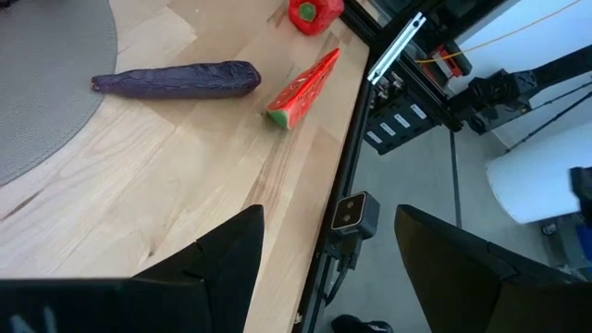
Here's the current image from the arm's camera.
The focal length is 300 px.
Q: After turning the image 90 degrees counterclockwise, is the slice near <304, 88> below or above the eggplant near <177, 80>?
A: above
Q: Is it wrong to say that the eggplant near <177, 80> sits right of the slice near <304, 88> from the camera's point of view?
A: yes
